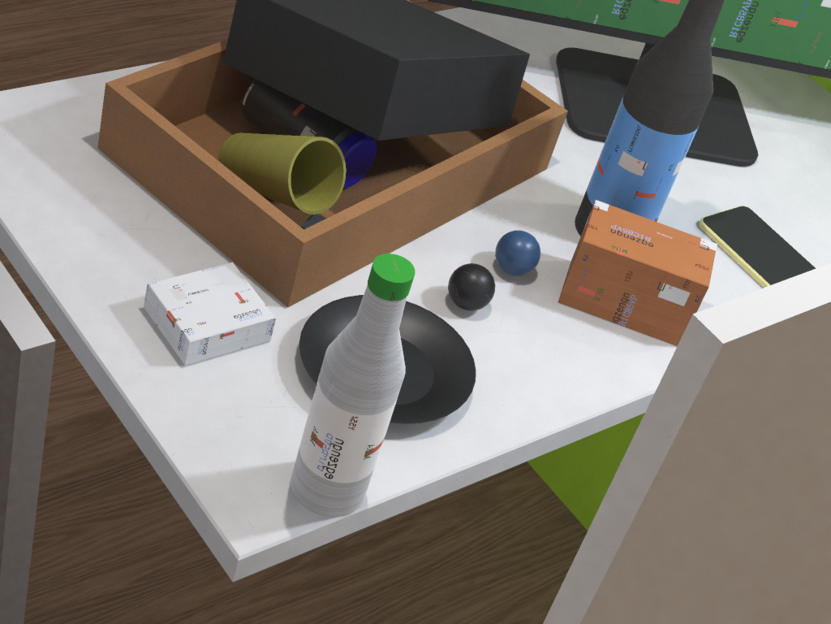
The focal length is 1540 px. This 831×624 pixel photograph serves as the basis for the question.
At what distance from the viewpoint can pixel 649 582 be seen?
32.47 inches

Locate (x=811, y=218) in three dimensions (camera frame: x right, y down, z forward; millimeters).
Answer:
(424, -100, 1645)

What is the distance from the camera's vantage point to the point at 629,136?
1.433 meters

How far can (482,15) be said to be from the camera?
70.63 inches

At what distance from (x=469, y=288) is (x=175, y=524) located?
1031mm

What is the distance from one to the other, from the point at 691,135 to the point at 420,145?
286 millimetres

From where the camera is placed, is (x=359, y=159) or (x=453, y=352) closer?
(x=453, y=352)

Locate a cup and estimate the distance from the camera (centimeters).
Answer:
(275, 164), 136.0 centimeters

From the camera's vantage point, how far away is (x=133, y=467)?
7.612ft

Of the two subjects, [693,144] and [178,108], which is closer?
[178,108]

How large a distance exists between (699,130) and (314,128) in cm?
48.2

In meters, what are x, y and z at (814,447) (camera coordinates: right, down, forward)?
(0.218, 0.074, 0.838)

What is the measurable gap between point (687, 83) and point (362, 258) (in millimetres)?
334

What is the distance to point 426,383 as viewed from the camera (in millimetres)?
1310

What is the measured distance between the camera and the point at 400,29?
1.445 m

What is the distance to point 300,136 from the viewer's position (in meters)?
1.373

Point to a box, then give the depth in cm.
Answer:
[638,273], 139.4 cm

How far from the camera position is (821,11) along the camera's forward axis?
1.648 metres

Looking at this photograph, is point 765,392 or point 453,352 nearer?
point 765,392
